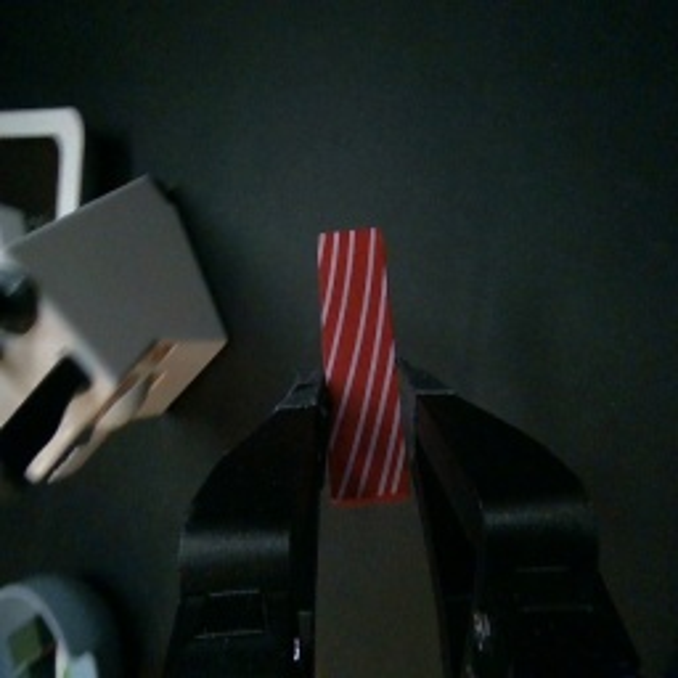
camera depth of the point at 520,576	71 millimeters
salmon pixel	361,361
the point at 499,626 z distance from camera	68 millimeters
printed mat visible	no
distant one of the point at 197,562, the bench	not in frame
